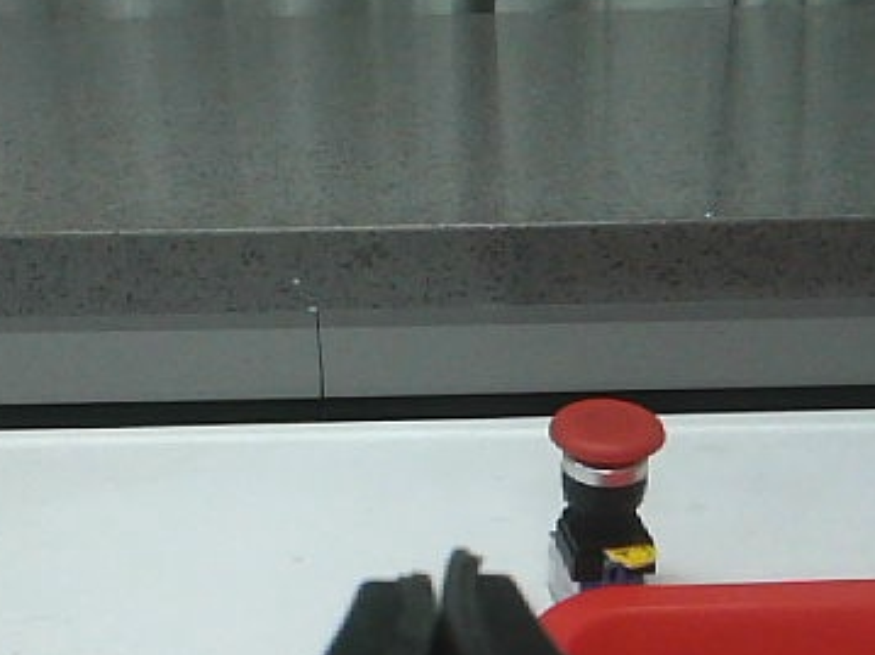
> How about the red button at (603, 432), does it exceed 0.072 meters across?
No.
